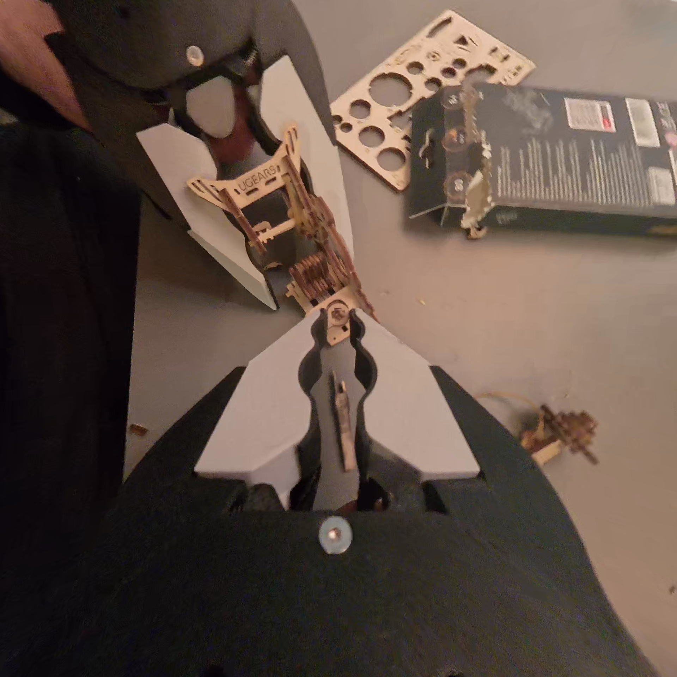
Looking at this photo, what's the depth of the punched-out plywood sheet located at x=403, y=102? Use cm. Round it.
About 22 cm
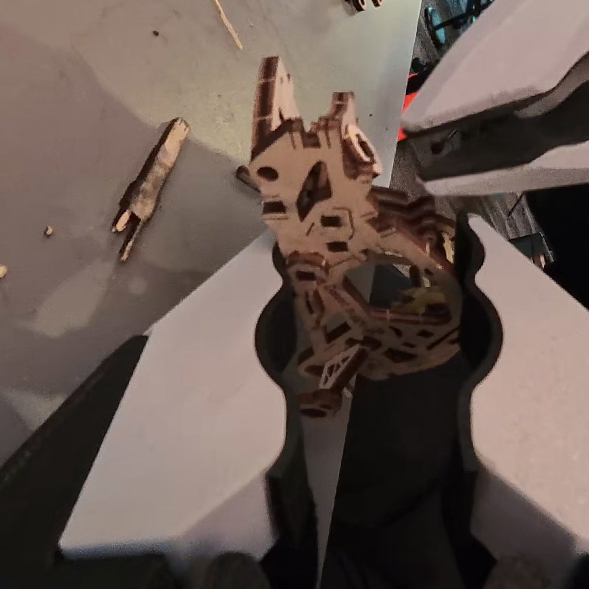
Looking at this photo, what's the depth of the spot at pixel x=105, y=509? Use cm. Round it.
About 7 cm
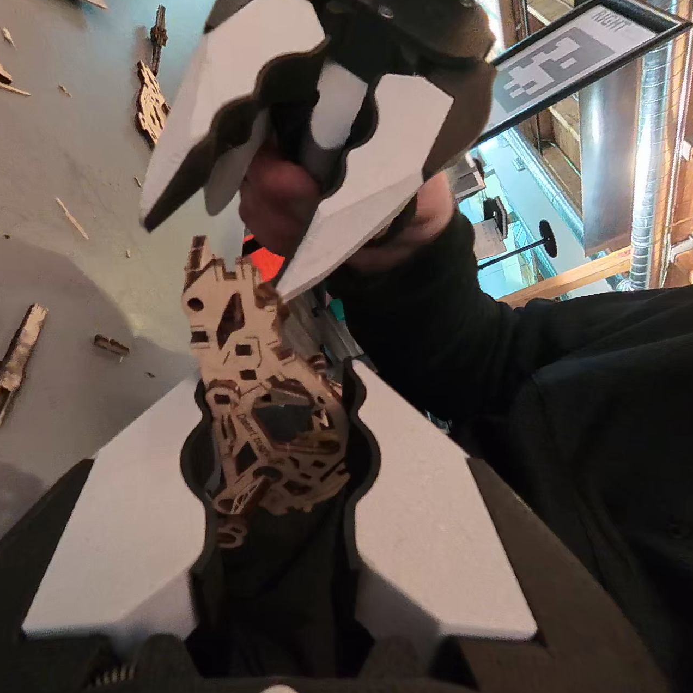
Looking at this photo, what's the depth of the spot at pixel x=624, y=359? Use cm. Round it.
About 34 cm
